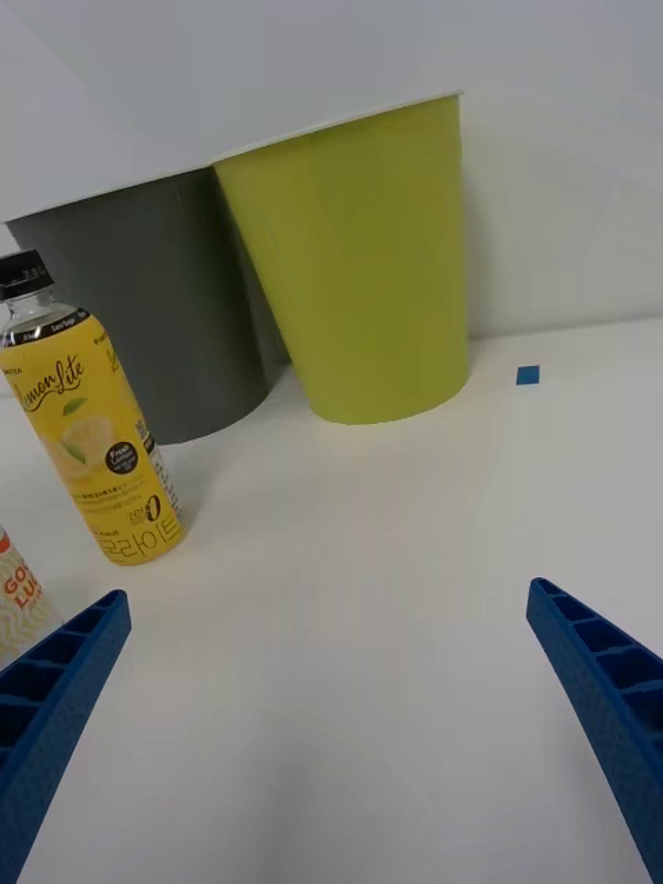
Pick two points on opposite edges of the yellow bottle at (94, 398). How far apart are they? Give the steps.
True span ≈ 6.2 cm
Edge pixels: (35, 430), (128, 381)
Span in pixels = √((128 - 35)² + (430 - 381)²) = 105 px
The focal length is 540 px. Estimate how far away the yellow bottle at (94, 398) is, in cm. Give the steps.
Distance from the camera = focal length × true span / span in pixels = 540 × 6.2 / 105 = 31.9 cm
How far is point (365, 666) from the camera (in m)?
0.259
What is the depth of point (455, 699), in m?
0.234
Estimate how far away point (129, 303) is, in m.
0.454
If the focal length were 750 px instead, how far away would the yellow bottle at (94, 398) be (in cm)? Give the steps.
Distance from the camera = focal length × true span / span in pixels = 750 × 6.2 / 105 = 44.3 cm
